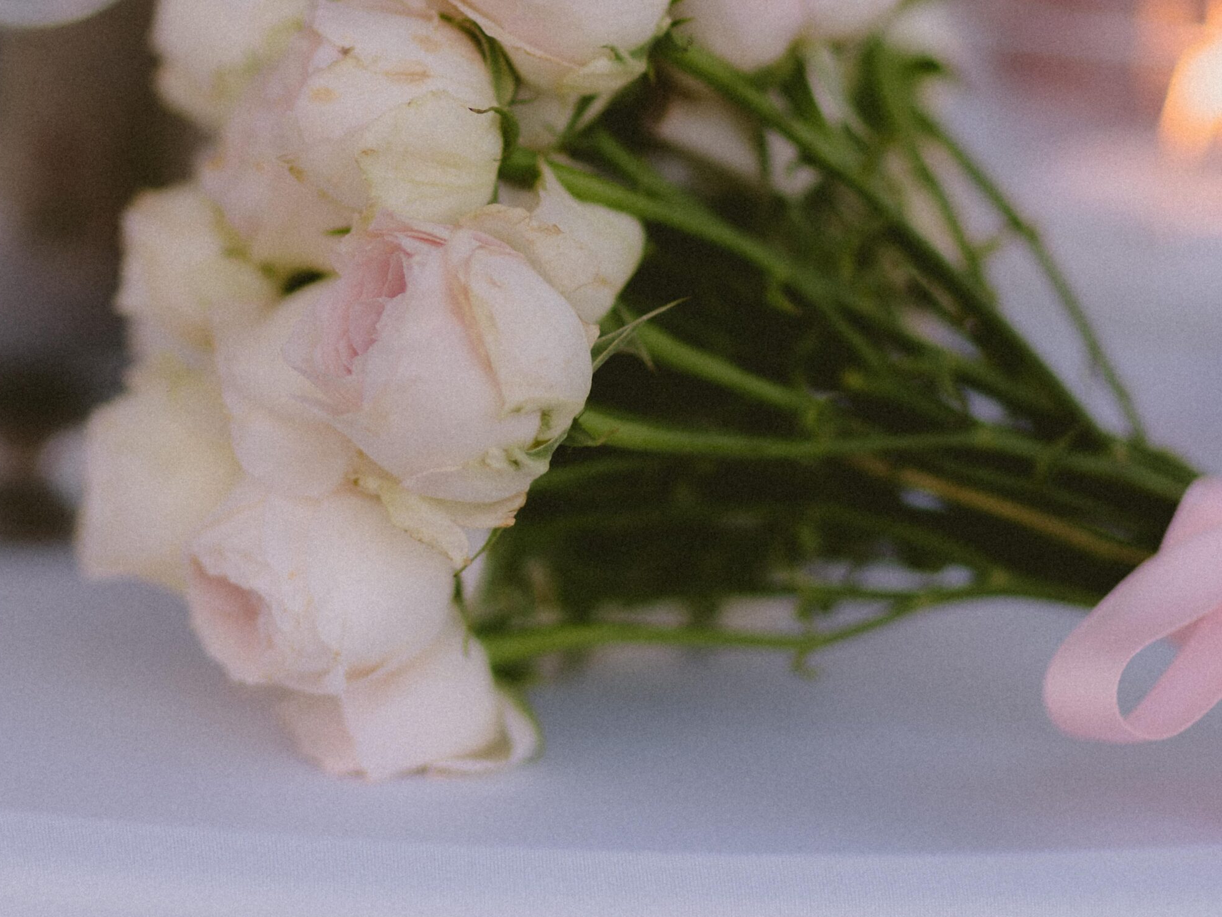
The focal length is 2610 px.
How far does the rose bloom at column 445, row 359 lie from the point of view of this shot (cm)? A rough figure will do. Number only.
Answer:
37
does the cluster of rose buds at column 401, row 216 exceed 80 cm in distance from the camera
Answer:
No
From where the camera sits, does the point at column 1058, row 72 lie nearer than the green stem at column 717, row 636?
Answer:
No
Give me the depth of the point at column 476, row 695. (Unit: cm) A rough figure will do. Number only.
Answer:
43
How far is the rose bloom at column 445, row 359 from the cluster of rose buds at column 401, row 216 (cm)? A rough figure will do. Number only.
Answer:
3
